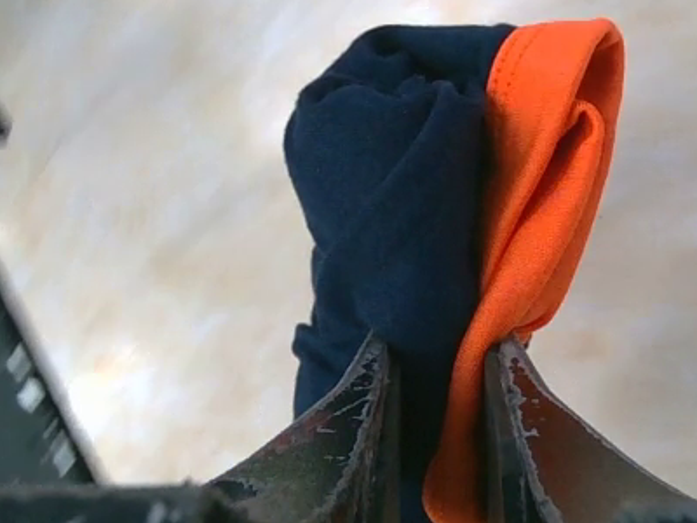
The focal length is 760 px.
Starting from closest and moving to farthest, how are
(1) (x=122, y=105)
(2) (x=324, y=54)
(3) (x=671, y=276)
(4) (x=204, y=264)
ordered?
(3) (x=671, y=276) → (2) (x=324, y=54) → (4) (x=204, y=264) → (1) (x=122, y=105)

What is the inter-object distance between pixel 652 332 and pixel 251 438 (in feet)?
0.544

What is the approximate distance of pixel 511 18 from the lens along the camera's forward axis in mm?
275

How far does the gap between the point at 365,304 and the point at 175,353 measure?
8.79 inches

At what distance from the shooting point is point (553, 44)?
0.435 feet

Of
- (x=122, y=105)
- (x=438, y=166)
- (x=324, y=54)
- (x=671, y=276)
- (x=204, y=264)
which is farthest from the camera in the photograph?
(x=122, y=105)

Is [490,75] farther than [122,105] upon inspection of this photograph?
No

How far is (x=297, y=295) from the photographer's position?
1.022ft

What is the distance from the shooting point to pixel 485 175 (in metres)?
0.133

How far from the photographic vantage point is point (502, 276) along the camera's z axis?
0.127 metres

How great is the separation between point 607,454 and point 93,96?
0.335 m

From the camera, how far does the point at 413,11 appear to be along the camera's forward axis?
0.964 ft

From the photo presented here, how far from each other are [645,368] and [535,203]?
0.144 m

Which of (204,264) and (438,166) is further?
(204,264)

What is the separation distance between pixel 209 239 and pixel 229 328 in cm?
3.9

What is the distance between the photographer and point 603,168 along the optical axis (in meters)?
0.132

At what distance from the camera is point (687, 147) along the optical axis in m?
0.243

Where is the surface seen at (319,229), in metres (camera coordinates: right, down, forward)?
(-0.005, -0.006, 0.137)

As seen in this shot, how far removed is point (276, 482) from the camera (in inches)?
3.08

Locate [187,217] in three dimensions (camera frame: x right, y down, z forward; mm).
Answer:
(-68, -19, 339)

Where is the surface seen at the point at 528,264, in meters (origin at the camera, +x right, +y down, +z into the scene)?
(0.031, 0.000, 0.126)

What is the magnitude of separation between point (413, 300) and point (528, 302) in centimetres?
2.0

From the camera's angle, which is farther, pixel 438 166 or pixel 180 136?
pixel 180 136
